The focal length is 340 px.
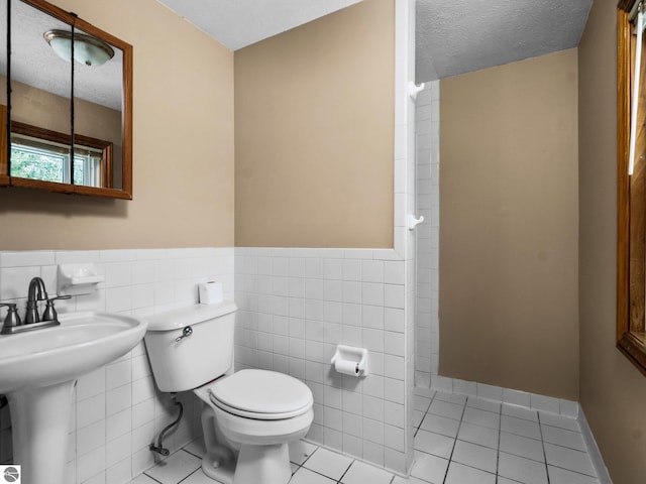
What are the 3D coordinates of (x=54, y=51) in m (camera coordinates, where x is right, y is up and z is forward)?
(-1.03, 0.73, 1.29)

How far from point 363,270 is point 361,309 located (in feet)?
0.63

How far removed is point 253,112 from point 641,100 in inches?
71.4

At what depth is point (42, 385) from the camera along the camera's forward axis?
94 centimetres

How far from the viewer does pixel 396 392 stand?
160cm

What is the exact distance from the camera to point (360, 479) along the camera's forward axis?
1.56 metres

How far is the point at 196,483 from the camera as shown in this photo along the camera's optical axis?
5.02 feet

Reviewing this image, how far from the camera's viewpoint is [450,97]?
249 centimetres

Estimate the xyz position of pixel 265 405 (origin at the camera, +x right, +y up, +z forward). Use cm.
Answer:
(-23, -66, 135)

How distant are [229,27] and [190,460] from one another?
234cm

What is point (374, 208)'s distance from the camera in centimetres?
168

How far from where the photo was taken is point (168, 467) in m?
1.64

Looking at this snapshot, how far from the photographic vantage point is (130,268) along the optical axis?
5.15 ft

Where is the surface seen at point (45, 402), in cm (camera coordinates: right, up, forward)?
(-88, -51, 106)

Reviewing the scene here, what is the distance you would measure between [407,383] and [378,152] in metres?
1.12

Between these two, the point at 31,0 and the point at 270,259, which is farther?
the point at 270,259

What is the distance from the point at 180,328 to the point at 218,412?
1.36 ft

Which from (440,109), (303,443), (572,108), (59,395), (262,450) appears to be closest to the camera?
(59,395)

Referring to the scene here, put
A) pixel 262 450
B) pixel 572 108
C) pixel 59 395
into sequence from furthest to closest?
1. pixel 572 108
2. pixel 262 450
3. pixel 59 395

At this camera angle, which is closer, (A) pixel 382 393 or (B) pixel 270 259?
(A) pixel 382 393

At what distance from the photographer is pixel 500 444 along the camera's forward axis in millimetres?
1848

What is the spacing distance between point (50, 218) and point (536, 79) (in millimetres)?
2818

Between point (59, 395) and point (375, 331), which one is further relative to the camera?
point (375, 331)
